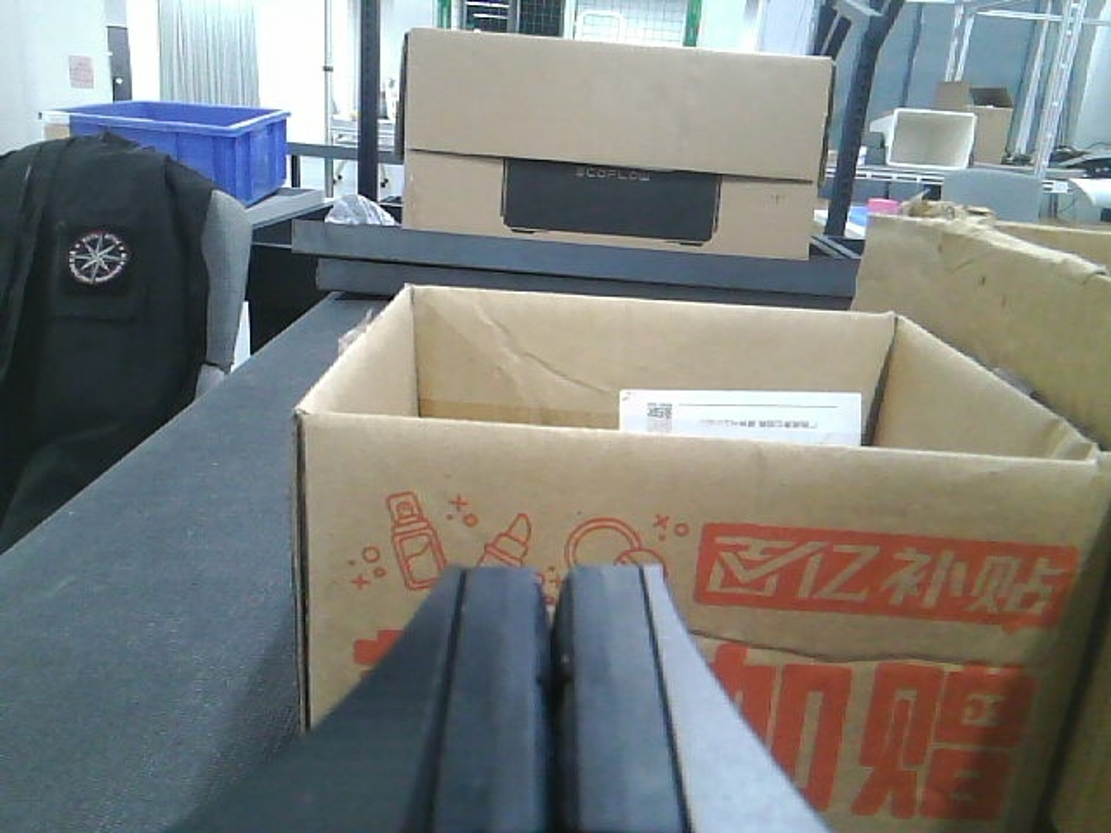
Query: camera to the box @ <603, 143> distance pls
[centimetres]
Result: 94
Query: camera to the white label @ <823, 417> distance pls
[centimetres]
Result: 34
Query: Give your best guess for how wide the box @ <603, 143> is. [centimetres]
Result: 21
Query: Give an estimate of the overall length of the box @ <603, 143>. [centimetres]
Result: 47
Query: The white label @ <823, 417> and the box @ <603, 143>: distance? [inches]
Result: 26
